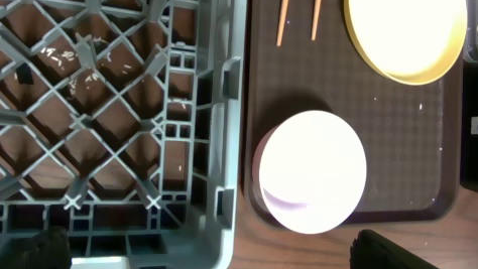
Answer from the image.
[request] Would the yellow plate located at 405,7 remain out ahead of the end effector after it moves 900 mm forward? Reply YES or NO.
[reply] NO
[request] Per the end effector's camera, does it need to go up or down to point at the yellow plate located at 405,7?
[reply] up
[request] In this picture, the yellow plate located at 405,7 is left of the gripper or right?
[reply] right
